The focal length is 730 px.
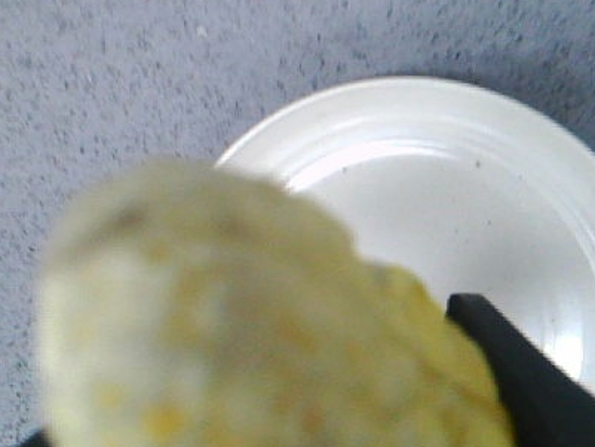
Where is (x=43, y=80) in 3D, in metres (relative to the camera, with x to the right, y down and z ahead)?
(-0.124, -0.070, 0.362)

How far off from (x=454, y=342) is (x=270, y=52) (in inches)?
9.79

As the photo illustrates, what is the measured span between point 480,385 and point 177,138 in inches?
10.42

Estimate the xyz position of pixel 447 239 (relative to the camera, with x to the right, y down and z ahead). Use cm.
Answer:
(6.1, 0.7, 29.9)

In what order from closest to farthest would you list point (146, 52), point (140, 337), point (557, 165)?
point (140, 337) < point (557, 165) < point (146, 52)

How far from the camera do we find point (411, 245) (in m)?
0.303

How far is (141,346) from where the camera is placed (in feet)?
0.216

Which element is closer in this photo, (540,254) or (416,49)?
(540,254)

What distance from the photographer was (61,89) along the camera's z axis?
359 mm

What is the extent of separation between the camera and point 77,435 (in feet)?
0.265

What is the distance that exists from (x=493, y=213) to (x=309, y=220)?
226 millimetres

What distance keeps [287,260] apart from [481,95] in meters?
0.220

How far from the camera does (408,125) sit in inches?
11.64

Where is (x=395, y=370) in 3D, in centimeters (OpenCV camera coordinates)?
(1.0, 1.6, 8.0)

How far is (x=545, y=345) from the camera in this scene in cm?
28.9

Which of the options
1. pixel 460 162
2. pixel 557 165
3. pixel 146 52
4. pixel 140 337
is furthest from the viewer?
pixel 146 52

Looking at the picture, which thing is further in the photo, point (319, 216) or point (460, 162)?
point (460, 162)

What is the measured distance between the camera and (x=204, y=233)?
71 millimetres

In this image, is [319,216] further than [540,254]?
No

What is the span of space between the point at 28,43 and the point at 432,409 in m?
0.338

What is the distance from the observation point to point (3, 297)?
362mm

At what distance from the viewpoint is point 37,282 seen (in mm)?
356

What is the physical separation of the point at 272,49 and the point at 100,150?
3.77 inches
